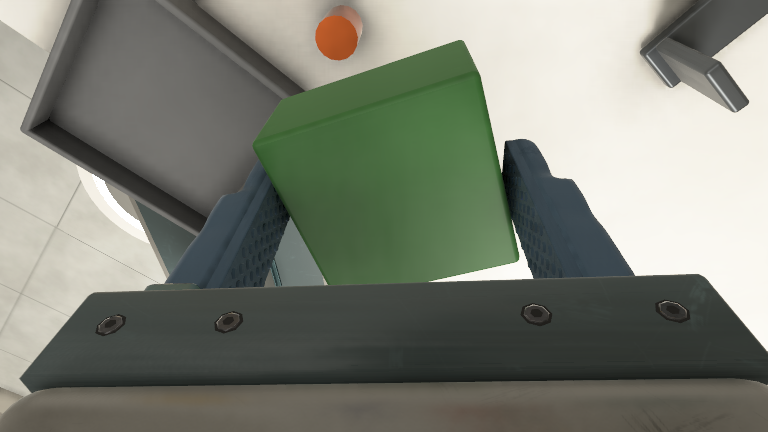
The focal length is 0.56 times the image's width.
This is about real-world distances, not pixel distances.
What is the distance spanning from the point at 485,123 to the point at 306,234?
2.71 inches

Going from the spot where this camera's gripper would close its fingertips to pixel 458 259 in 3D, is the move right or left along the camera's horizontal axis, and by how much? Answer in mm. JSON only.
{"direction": "right", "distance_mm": 22}

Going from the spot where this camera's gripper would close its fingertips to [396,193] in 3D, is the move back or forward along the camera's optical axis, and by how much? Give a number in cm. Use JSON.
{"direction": "back", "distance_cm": 2.4}

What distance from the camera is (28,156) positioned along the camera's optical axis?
1274 millimetres

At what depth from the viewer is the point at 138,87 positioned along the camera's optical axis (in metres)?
0.27

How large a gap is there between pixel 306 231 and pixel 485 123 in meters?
0.07

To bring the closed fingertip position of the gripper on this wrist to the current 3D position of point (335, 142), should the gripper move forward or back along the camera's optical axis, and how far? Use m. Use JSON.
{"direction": "back", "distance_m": 0.033}

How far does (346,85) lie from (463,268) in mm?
75

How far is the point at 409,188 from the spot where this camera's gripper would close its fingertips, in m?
0.03

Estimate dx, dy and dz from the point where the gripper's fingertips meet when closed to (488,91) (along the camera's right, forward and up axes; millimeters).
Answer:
(59, 104, 59)

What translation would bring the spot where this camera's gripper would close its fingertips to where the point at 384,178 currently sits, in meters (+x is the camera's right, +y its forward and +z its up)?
(-0.004, -0.026, -0.005)

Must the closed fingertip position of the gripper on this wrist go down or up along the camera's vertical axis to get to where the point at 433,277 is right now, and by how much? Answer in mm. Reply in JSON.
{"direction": "down", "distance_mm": 39}

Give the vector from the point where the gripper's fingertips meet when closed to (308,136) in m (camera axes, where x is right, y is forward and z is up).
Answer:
(-0.027, -0.033, 0.006)

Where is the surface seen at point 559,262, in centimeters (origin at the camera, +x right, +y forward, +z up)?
(4.0, 10.0, -1.1)

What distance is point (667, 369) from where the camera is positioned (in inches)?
2.37

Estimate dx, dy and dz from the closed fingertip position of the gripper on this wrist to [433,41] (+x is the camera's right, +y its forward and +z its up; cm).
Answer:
(2.4, 8.9, 8.3)

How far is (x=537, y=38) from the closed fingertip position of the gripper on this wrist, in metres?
0.15

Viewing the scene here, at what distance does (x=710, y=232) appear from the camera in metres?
0.32

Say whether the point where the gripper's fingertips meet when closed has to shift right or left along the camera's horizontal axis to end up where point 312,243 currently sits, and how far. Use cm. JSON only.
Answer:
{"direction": "left", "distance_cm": 2.9}

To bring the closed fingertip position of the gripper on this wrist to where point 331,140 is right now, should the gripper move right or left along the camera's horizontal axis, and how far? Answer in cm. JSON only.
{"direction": "left", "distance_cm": 2.0}
